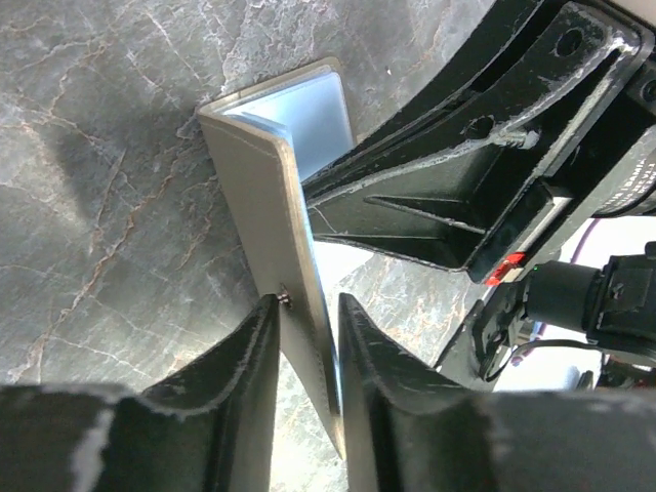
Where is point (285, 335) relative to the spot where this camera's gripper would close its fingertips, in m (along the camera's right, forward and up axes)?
(-0.008, 0.008, -0.013)

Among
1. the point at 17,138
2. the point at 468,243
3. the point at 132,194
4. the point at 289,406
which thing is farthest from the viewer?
the point at 289,406

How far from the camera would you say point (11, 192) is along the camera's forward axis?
0.403 ft

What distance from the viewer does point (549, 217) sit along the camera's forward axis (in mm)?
161

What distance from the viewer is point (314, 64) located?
19.9cm

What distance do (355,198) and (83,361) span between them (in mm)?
110

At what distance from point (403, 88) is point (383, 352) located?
0.20m

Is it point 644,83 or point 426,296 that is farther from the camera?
point 426,296

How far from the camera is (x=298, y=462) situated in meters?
0.24

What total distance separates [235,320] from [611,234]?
24.75 inches

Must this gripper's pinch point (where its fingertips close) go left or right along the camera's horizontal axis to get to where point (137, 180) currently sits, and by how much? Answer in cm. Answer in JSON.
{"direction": "left", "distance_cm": 5.8}

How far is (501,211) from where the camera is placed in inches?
6.53

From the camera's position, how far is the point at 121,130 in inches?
5.61

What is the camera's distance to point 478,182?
0.17 metres

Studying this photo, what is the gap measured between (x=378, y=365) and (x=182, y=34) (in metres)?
0.13

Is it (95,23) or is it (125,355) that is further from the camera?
(125,355)

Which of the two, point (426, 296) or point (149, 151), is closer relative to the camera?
point (149, 151)

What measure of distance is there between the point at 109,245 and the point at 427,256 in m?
0.12

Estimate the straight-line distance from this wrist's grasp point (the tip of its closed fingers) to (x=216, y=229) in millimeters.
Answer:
53

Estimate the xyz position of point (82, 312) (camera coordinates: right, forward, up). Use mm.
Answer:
(-81, 143, -22)

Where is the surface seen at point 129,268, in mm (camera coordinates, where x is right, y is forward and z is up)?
(-69, 153, -8)

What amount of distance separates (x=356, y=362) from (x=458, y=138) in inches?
3.53

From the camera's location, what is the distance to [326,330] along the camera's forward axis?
121 millimetres

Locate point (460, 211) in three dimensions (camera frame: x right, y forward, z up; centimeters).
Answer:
(5.2, 17.5, 1.3)

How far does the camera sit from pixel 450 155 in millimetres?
148

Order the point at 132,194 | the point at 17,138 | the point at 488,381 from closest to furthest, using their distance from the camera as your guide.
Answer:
the point at 17,138
the point at 132,194
the point at 488,381

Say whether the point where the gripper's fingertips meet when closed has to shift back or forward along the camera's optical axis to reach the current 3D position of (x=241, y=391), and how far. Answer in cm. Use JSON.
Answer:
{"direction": "back", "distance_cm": 7.3}
